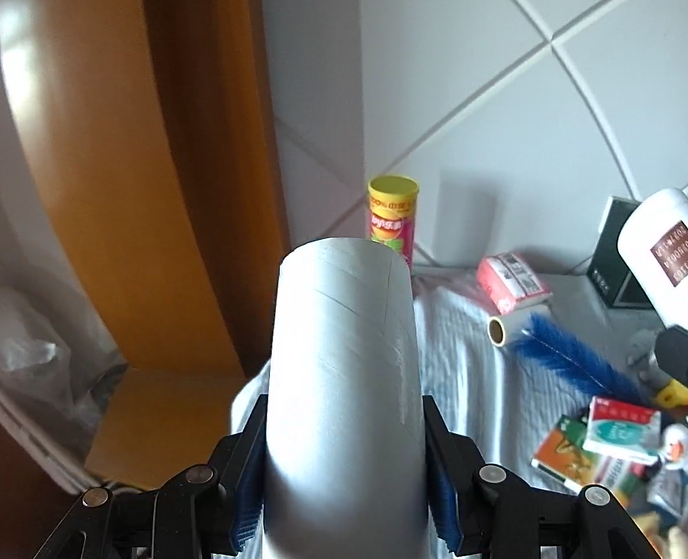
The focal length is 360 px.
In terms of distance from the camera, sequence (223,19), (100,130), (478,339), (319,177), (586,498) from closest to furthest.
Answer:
(586,498), (223,19), (100,130), (478,339), (319,177)

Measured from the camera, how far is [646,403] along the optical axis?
0.33m

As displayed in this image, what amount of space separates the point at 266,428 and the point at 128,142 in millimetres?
465

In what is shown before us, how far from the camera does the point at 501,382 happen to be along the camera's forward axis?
444 mm

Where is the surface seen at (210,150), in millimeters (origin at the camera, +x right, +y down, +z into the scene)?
(-184, -181, 458)

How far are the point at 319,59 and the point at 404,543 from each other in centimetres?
56.0

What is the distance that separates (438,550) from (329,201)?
54.0 centimetres

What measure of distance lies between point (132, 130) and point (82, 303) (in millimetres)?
665

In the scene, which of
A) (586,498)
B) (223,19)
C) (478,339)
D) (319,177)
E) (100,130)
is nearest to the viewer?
(586,498)

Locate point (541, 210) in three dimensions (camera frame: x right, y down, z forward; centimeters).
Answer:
(35.8, -13.1, 58.6)

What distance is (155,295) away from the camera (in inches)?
22.43

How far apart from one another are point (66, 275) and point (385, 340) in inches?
39.44

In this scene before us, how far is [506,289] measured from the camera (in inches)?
20.76

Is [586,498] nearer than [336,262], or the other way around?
[586,498]

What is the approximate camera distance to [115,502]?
0.06 m

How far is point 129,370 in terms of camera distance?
2.318 ft

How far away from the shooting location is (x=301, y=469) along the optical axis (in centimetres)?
8.0

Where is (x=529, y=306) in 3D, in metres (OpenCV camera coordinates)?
(0.284, 0.037, 0.507)

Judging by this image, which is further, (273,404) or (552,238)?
(552,238)

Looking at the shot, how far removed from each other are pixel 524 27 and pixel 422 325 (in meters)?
0.50

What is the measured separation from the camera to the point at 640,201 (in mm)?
530

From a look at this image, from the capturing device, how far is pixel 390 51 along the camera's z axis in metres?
0.45
